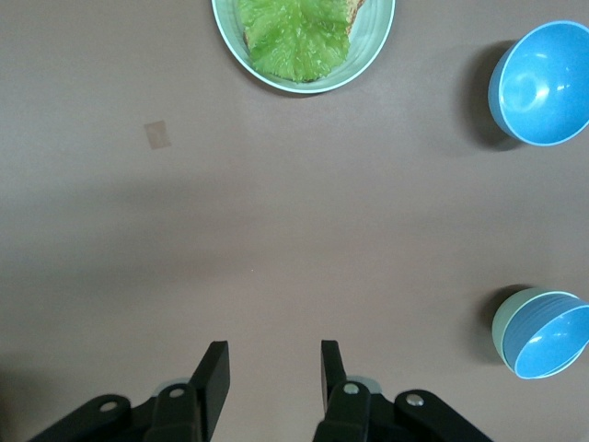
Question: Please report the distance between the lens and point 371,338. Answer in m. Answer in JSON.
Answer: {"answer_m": 0.511}

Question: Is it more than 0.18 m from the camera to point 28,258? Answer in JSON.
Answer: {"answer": true}

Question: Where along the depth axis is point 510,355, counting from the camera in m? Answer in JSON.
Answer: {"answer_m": 0.471}

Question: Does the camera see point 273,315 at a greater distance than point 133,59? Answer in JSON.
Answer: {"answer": true}

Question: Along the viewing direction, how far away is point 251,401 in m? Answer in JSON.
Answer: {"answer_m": 0.512}

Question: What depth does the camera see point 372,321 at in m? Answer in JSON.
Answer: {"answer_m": 0.504}

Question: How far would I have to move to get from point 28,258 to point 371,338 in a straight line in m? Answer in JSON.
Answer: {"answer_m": 0.456}

